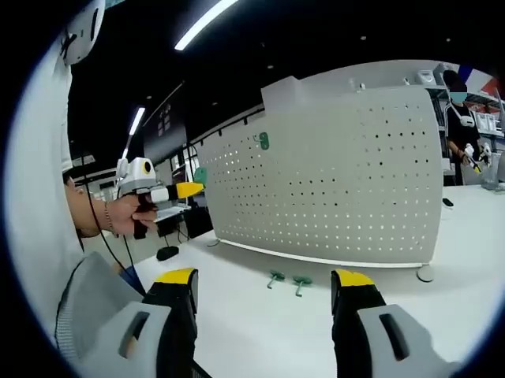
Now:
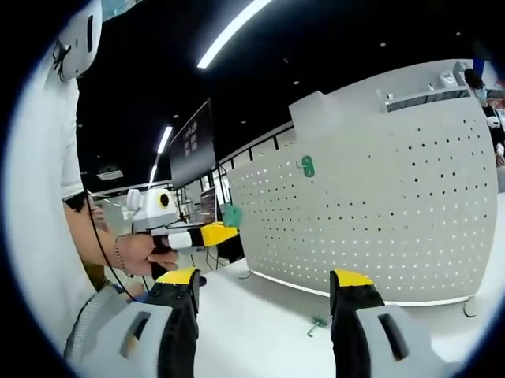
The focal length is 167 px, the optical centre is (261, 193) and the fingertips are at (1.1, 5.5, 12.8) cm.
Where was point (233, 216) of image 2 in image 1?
[201, 175]
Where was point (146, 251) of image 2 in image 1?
[131, 210]
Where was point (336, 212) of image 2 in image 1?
[298, 188]
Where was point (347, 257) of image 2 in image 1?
[308, 229]
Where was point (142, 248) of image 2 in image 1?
[128, 208]
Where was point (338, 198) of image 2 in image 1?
[300, 176]
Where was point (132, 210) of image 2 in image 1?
[120, 177]
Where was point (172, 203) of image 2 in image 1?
[153, 170]
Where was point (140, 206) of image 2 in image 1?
[127, 172]
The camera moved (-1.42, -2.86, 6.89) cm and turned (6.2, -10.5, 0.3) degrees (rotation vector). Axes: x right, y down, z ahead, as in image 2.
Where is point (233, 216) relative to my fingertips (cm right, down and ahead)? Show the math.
Match in image 1: (201, 175)
Lens distortion: too large to triangulate
Estimated depth ≈ 22.5 cm
Right of the camera = (x - centre x) * depth / focal length = (233 - 261) * 22.5 / 167 = -3.8 cm
Down from the camera = (y - centre y) * depth / focal length = (216 - 193) * 22.5 / 167 = 3.1 cm
Offset = (right, down, depth) - fingertips = (-3.8, 3.1, 22.5) - (1.1, 5.5, 12.8) = (-4.9, -2.4, 9.7) cm
Is that point where the fingertips would close? no
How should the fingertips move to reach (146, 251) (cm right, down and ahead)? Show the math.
Match in image 1: (131, 210)
Lens distortion: too large to triangulate
Estimated depth ≈ 20.8 cm
Right of the camera ≈ -18.4 cm
Down from the camera ≈ 9.3 cm
Offset = (right, down, depth) - fingertips = (-18.4, 9.3, 20.8) - (1.1, 5.5, 12.8) = (-19.5, 3.8, 8.0) cm
Is that point where the fingertips would close? no
